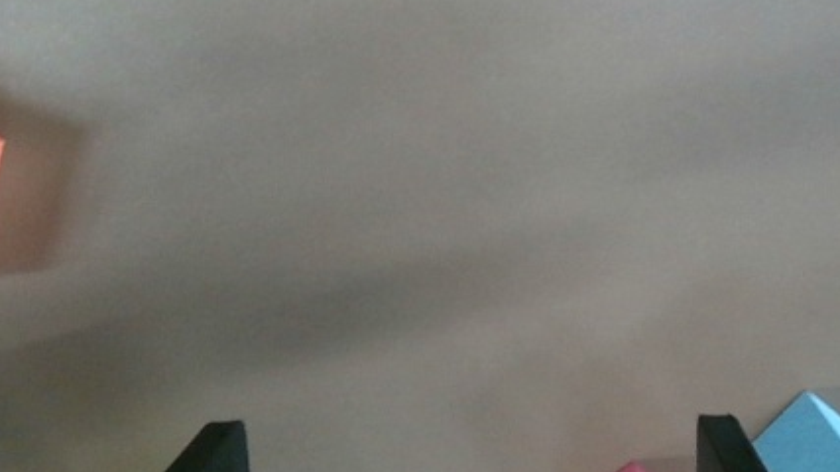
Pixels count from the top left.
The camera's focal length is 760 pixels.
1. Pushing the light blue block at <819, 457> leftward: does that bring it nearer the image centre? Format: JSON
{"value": "yes"}
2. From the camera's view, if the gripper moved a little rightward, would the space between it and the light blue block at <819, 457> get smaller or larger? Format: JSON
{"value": "smaller"}
